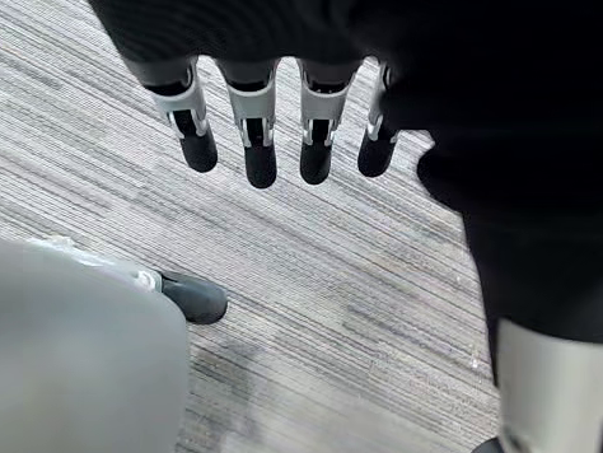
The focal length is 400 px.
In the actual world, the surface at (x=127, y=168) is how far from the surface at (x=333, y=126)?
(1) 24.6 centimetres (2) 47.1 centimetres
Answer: (2) 47.1 centimetres
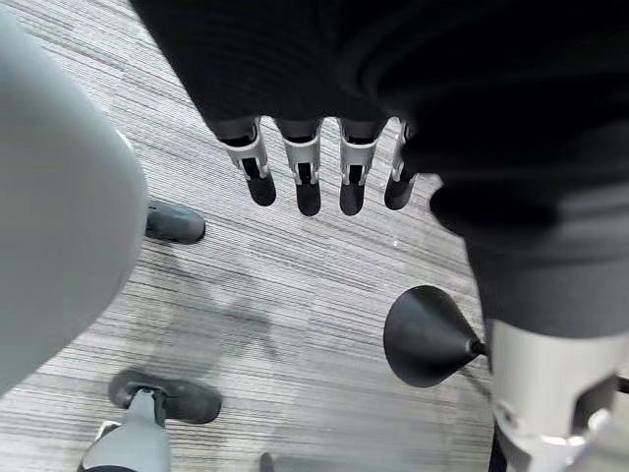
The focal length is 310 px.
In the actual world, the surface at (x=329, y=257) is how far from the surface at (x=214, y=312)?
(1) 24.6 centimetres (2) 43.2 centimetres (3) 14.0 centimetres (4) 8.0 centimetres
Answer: (1) 24.6 centimetres
